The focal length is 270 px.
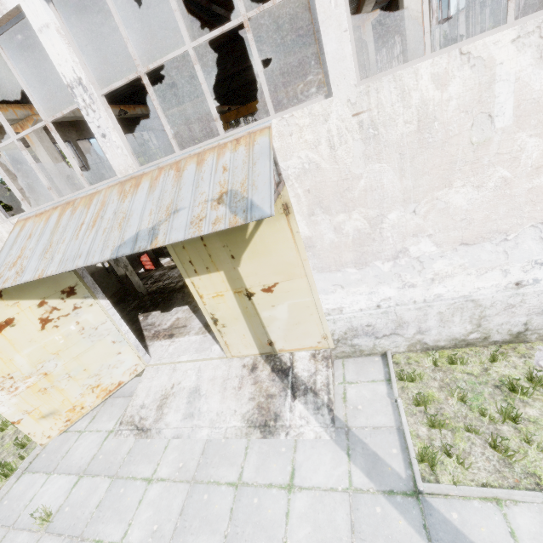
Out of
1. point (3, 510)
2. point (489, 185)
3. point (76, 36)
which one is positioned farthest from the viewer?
point (76, 36)

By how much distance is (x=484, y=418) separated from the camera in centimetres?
463

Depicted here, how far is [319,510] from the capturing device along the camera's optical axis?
4.29 meters

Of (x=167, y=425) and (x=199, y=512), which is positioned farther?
(x=167, y=425)

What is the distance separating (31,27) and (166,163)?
324 inches

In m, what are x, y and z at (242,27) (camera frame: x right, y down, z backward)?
(-1.49, -12.74, -14.22)

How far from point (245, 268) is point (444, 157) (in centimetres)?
394

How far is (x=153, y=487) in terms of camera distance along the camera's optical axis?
5.45 metres

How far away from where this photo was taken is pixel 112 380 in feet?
24.9

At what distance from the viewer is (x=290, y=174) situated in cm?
464

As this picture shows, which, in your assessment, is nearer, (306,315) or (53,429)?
(306,315)

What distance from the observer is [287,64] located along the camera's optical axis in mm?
27419

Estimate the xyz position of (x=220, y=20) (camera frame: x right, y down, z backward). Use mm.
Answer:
(-2368, -11513, -12505)

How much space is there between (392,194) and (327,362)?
3.88m

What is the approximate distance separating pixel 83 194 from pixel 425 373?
7.87m

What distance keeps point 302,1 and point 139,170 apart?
1486 centimetres

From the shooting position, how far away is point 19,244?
5.49 metres

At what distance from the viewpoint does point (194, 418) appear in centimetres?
645

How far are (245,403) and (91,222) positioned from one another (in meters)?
4.91

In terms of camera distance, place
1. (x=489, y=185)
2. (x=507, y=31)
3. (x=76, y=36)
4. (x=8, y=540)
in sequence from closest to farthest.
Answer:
1. (x=507, y=31)
2. (x=489, y=185)
3. (x=8, y=540)
4. (x=76, y=36)

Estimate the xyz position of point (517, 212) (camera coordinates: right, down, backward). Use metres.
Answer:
(3.92, -0.94, -4.33)

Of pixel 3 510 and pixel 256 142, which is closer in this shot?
pixel 256 142

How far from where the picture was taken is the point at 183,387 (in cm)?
720
